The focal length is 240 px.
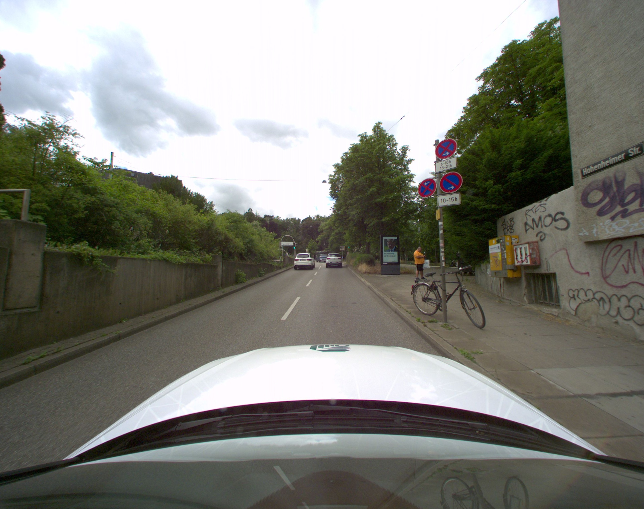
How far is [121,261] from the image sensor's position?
5154mm

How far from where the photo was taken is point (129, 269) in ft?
17.6

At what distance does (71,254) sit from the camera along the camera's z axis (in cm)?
415

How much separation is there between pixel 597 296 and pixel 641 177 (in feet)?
5.94

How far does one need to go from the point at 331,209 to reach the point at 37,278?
2181 cm

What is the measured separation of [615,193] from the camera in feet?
11.7

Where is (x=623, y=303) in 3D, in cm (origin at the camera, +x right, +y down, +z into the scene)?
(431, 72, 350)

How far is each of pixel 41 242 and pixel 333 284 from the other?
33.3ft

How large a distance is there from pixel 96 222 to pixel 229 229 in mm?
7464

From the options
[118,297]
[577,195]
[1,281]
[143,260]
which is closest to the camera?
[1,281]

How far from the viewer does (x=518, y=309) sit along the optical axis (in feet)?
18.0

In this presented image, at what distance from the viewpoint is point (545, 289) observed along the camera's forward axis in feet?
17.3

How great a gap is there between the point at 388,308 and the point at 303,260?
1638cm

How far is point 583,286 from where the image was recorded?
4104 millimetres

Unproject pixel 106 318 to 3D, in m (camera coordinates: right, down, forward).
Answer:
(-4.38, 1.29, 4.79)

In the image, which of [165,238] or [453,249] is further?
[453,249]

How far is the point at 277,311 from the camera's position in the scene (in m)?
6.67

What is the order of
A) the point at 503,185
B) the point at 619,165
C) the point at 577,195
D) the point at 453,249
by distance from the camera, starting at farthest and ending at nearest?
the point at 453,249
the point at 503,185
the point at 577,195
the point at 619,165

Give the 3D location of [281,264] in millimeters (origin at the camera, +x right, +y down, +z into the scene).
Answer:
(-4339, 1070, 23008)

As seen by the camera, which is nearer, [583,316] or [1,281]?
[1,281]

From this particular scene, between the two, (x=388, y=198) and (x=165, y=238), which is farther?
(x=388, y=198)

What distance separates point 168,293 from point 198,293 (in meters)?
1.51

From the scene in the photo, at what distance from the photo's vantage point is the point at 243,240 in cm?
1393
